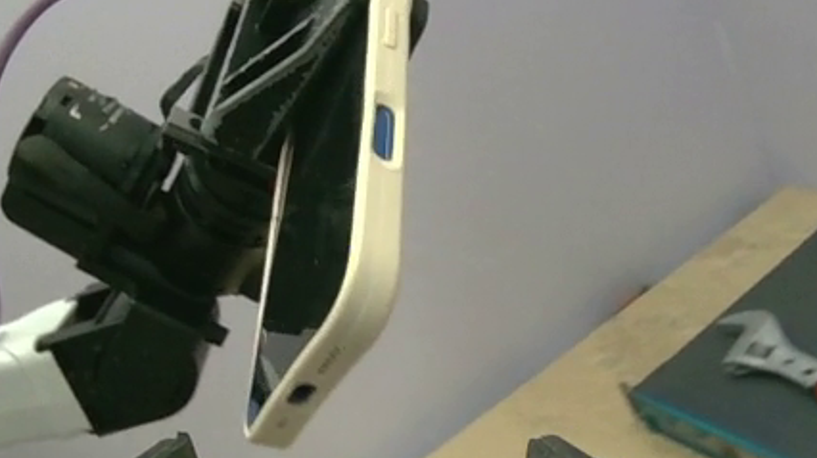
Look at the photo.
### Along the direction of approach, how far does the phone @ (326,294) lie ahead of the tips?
About 3.3 centimetres.

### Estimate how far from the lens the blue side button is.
About 19.8 centimetres.

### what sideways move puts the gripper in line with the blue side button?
0.4 centimetres right.

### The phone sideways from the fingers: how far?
0.8 centimetres left.

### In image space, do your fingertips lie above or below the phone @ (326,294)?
Below.

